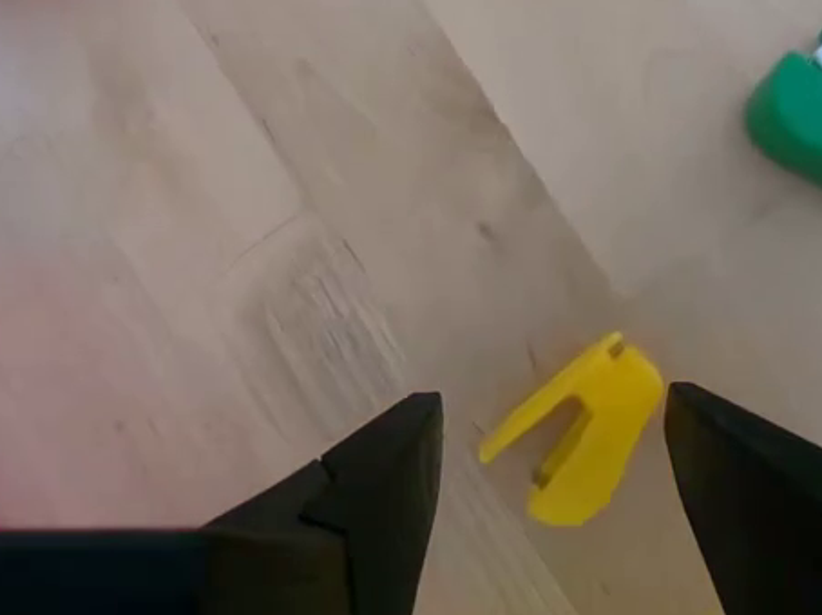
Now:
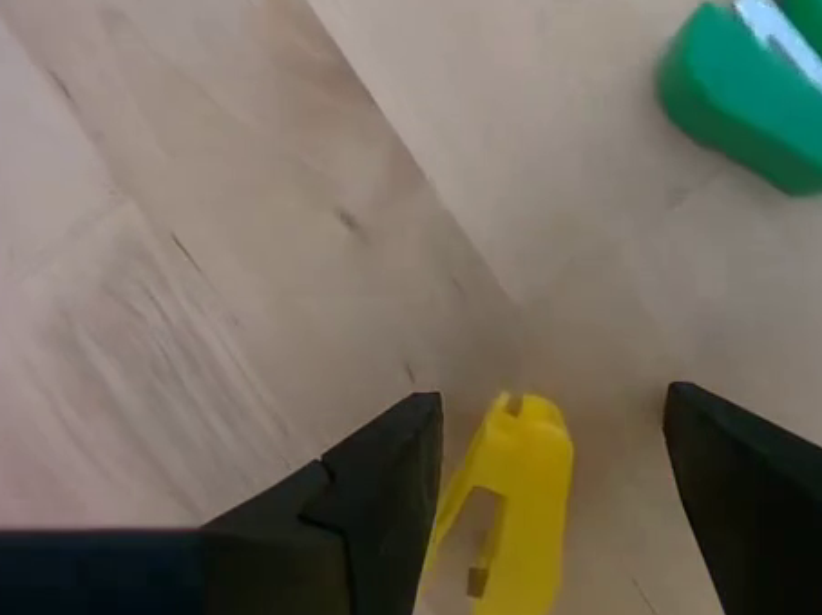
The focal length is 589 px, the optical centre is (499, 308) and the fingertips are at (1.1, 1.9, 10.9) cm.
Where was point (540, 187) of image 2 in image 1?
[643, 203]
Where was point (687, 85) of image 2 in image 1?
[772, 122]
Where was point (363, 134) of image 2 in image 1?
[498, 161]
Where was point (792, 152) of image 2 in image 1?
out of view
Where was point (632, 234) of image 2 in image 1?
[721, 242]
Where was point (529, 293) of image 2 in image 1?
[631, 289]
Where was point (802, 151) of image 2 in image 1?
out of view
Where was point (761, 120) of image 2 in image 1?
out of view
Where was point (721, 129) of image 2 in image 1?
[802, 155]
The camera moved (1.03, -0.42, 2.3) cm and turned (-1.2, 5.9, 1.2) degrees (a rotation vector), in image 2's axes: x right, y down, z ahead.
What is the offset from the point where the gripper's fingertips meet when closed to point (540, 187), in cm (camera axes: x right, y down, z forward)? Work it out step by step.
Same point in image 1: (643, 203)
Lens distortion: small
Without the rotation = (643, 203) rotated by (1.2, -5.9, -1.2) degrees = (578, 190)
Parallax in x = 578 - 540 = 38 px
Pixels from centre = 578 - 499 = 79 px
Depth = (focal length * move right - pixels from centre * move ahead) / parallax = (589 * 1.03 - 79 * 2.3) / 38 = (606.67 - 181.7) / 38 = 424.97 / 38 = 11.2 cm
Right of the camera = (x - centre x) * depth / focal length = (540 - 499) * 11.2 / 589 = 0.8 cm
Down from the camera = (y - centre y) * depth / focal length = (187 - 308) * 11.2 / 589 = -2.3 cm
Offset = (right, down, depth) - fingertips = (0.8, -2.3, 11.2) - (1.1, 1.9, 10.9) = (-0.3, -4.2, 0.3) cm
If I closed now, would that point be between the fingertips? no
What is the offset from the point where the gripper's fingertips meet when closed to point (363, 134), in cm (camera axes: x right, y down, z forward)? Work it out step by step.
Same point in image 1: (498, 161)
Lens distortion: small
Without the rotation = (498, 161) rotated by (1.2, -5.9, -1.2) degrees = (434, 148)
Parallax in x = 434 - 363 = 71 px
Pixels from centre = 434 - 499 = -65 px
Depth = (focal length * move right - pixels from centre * move ahead) / parallax = (589 * 1.03 - (-65) * 2.3) / 71 = (606.67 - (-149.5)) / 71 = 756.17 / 71 = 10.7 cm
Right of the camera = (x - centre x) * depth / focal length = (363 - 499) * 10.7 / 589 = -2.5 cm
Down from the camera = (y - centre y) * depth / focal length = (134 - 308) * 10.7 / 589 = -3.2 cm
Offset = (right, down, depth) - fingertips = (-2.5, -3.2, 10.7) - (1.1, 1.9, 10.9) = (-3.6, -5.1, -0.2) cm
If I closed now, would that point be between the fingertips? no
